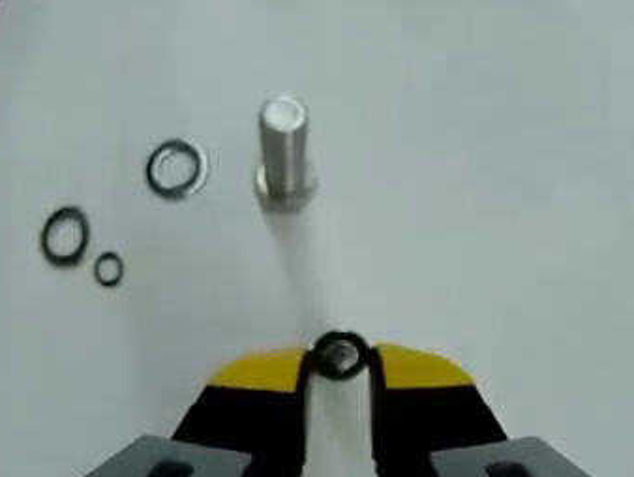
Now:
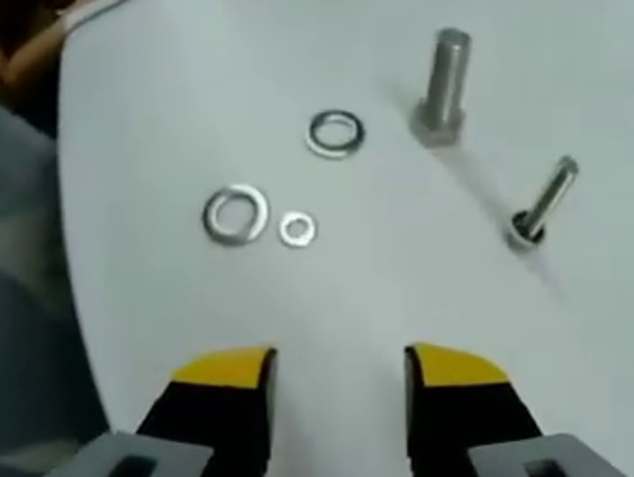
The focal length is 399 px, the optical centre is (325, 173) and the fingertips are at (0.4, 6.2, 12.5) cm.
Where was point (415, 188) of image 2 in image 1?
[230, 256]
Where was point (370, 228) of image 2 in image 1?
[172, 287]
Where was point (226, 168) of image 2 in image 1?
[74, 182]
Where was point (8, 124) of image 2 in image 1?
out of view
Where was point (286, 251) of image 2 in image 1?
[100, 287]
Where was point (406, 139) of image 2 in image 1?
[245, 194]
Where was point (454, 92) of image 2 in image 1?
[297, 167]
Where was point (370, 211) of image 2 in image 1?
[178, 269]
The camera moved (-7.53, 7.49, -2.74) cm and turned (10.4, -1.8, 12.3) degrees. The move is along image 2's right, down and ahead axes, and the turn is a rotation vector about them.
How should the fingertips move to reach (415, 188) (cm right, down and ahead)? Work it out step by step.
Match in image 1: (230, 256)
Lens distortion: small
With the camera's turn undone = (230, 256) rotated by (-10.4, 1.8, -12.3) degrees = (267, 353)
Disparity in y = 353 − 188 = 165 px
Pixels from centre = 353 − 173 = 180 px
Depth = (focal length × move down − pixels from centre × move ahead) / disparity = (399 × 7.49 − 180 × (-2.74)) / 165 = (2988.51 − (-493.2)) / 165 = 3481.71 / 165 = 21.1 cm
Right of the camera = (x − centre x) × depth / focal length = (415 − 325) × 21.1 / 399 = 4.8 cm
Down from the camera = (y − centre y) × depth / focal length = (188 − 173) × 21.1 / 399 = 0.8 cm
From the fingertips = (right, down, depth) − fingertips = (4.8, 0.8, 21.1) − (0.4, 6.2, 12.5) = (4.4, -5.4, 8.6) cm
Between the fingers? no
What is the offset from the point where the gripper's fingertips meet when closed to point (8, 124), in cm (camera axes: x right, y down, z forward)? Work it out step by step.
Match in image 1: out of view, so can't triangulate
Depth ≈ 21.7 cm
Right of the camera ≈ -22.6 cm
Down from the camera ≈ -3.5 cm
From the fingertips = (right, down, depth) − fingertips = (-22.6, -3.5, 21.7) − (0.4, 6.2, 12.5) = (-23.0, -9.7, 9.2) cm
Between the fingers? no
